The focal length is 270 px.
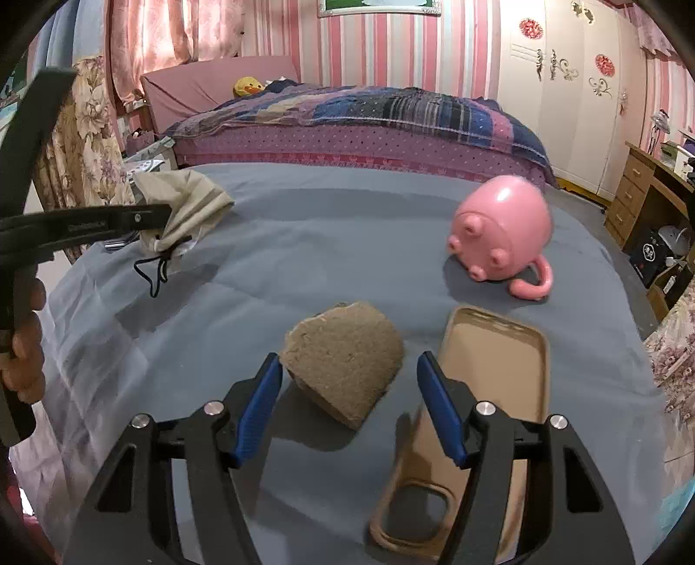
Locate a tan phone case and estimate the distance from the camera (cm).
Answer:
(487, 374), 13.5 cm

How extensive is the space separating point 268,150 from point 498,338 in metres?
1.32

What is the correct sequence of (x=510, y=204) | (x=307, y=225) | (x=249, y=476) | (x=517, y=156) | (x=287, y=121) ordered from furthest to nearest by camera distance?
(x=287, y=121), (x=517, y=156), (x=307, y=225), (x=510, y=204), (x=249, y=476)

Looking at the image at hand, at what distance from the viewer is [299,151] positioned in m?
1.12

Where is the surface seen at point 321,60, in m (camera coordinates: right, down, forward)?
(-0.302, -2.585, 2.261)

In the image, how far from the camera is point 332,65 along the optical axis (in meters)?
2.28

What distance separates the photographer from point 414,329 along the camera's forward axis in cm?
16.5

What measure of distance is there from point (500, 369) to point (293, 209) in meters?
0.23

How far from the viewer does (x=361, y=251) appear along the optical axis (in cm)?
22.3

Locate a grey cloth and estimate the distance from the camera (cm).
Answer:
(304,244), 23.2 cm

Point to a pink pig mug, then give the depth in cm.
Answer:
(504, 226), 16.1 cm

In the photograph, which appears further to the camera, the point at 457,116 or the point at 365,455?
the point at 457,116

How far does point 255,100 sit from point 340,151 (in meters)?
1.06

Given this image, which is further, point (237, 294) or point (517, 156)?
point (517, 156)

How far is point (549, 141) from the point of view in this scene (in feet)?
5.13

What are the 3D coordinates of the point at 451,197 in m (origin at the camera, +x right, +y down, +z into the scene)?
(0.115, -0.097, 0.269)

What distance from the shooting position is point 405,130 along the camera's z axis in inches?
35.66

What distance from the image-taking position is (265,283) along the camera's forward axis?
19.9 cm

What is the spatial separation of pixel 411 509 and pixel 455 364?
8.4 centimetres

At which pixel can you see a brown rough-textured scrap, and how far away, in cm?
(343, 361), 11.2 cm

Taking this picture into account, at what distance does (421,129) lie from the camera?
0.88 m
